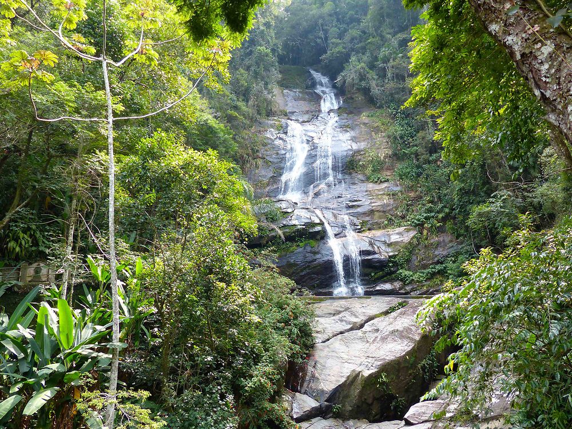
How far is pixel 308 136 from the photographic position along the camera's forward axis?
21172mm

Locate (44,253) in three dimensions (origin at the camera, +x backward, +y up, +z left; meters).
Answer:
(-7.66, -0.87, 5.37)

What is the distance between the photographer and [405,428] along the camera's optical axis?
17.7 feet

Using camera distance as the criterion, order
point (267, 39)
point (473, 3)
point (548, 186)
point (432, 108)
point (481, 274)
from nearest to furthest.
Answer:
point (473, 3) < point (481, 274) < point (548, 186) < point (432, 108) < point (267, 39)

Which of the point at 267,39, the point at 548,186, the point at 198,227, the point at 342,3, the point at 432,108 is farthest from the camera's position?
the point at 342,3

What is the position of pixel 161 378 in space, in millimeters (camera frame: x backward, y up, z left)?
(-4523, -2157, 1639)

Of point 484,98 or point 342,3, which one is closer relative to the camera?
point 484,98

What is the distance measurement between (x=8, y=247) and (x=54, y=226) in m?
0.91

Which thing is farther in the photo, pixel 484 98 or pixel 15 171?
pixel 15 171

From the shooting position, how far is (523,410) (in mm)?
2689

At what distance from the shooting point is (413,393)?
693 cm

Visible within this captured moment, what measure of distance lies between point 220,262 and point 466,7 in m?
3.83

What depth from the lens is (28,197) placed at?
7578 millimetres

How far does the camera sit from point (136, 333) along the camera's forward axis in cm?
451

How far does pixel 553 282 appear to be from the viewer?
2562mm

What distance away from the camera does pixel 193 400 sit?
14.5 ft

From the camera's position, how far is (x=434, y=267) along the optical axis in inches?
510

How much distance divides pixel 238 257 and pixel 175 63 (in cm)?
591

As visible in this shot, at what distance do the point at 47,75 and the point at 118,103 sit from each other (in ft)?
9.19

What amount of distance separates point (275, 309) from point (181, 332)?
2.98m

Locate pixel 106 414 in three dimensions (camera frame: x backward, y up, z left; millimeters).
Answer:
(-2902, -1682, 1509)

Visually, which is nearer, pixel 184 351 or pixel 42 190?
pixel 184 351

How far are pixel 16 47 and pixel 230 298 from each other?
5957mm
